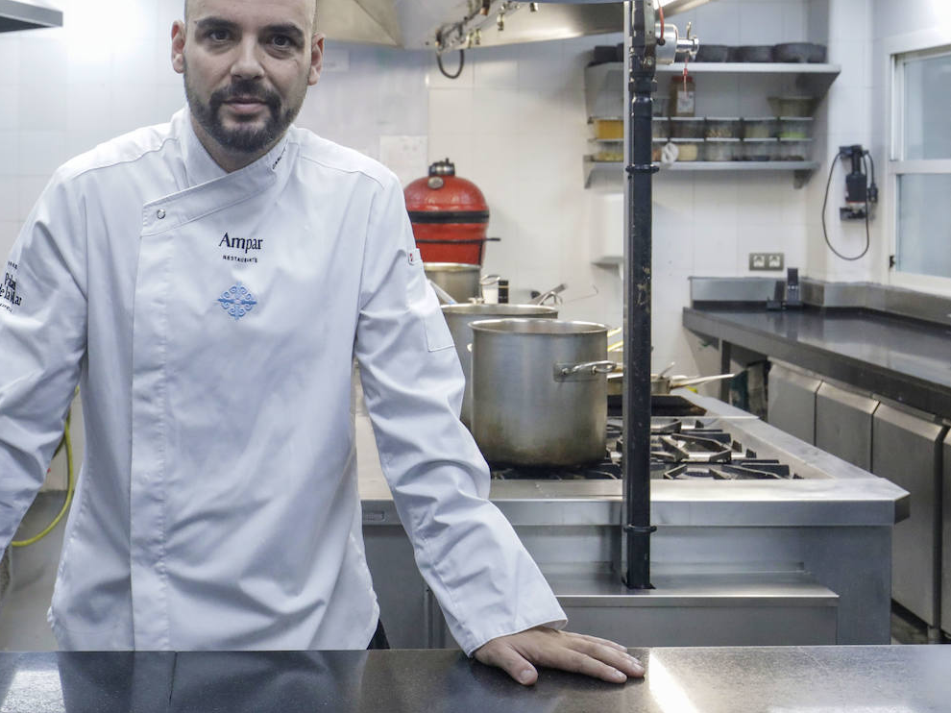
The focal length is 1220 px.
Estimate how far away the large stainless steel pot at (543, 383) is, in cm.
221.7
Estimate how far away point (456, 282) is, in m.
4.26
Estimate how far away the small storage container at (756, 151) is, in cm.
582.4
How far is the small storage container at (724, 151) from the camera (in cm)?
580.1
